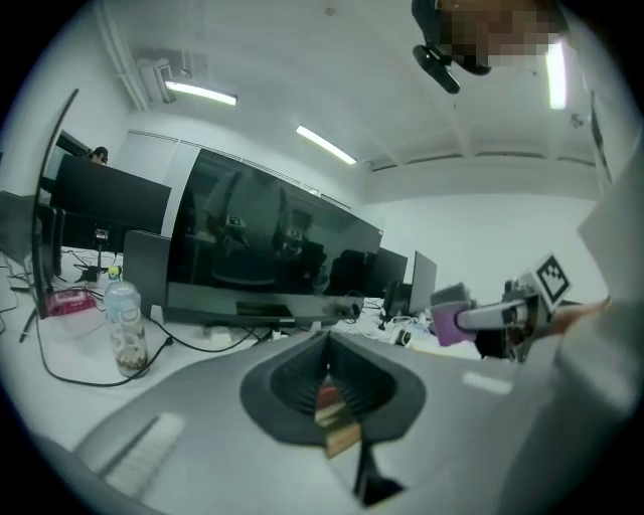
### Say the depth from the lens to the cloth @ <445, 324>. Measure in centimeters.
I'd say 16 cm.

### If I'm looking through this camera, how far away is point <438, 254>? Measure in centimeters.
Somewhere near 235 cm.

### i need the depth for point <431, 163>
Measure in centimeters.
About 270 cm.

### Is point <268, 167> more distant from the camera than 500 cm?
no

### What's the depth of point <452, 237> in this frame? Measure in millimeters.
It's about 2207 mm away.

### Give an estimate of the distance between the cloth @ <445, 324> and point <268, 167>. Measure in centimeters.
Looks like 343 cm.

